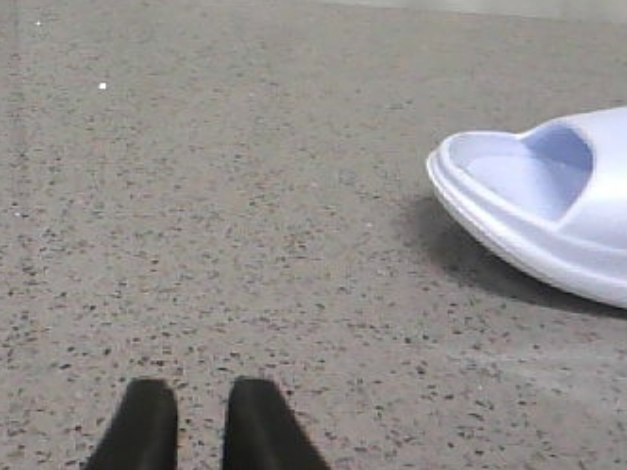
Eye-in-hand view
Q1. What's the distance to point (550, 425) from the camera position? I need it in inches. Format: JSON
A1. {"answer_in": 10.1}

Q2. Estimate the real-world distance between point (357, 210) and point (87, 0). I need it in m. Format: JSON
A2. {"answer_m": 0.304}

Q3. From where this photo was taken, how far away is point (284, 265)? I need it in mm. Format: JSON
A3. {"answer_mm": 312}

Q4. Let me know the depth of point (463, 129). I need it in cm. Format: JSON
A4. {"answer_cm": 44.1}

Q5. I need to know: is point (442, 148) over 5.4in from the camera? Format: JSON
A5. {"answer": true}

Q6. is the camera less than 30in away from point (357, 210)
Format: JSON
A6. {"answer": true}

